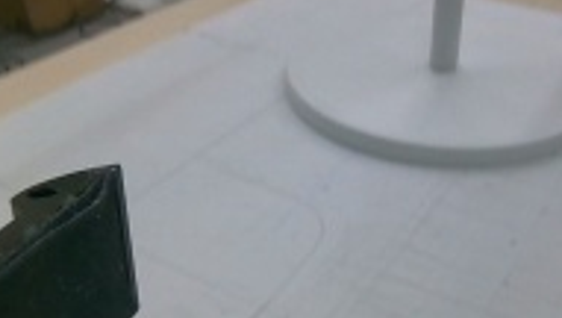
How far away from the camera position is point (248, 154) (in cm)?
36.3

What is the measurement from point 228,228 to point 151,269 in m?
0.04

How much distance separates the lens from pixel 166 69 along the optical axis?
1.506ft

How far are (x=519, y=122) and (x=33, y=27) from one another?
2.04 m

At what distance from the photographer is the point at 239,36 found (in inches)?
19.71

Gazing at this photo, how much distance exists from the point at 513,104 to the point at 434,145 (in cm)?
7.3

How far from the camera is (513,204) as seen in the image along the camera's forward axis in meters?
0.31

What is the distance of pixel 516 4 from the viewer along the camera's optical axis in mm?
575

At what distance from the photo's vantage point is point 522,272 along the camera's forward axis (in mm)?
270

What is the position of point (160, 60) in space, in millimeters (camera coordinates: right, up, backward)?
(-83, 70, -472)

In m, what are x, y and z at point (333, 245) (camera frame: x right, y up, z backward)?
(0.025, -0.040, -0.294)

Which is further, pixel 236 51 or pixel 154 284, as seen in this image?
pixel 236 51

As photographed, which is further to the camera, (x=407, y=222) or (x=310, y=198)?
(x=310, y=198)

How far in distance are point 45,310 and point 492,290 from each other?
0.22 meters

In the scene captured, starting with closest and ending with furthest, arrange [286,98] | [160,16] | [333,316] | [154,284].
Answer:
[333,316] → [154,284] → [286,98] → [160,16]

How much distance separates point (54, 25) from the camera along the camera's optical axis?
2.19 metres

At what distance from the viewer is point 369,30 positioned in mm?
475

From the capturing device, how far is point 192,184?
1.119 feet

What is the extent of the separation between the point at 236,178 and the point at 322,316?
108mm

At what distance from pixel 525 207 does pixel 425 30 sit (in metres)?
0.20

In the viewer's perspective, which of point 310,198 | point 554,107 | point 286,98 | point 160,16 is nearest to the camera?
point 310,198

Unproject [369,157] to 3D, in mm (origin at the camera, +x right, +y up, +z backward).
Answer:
(50, 1, -352)
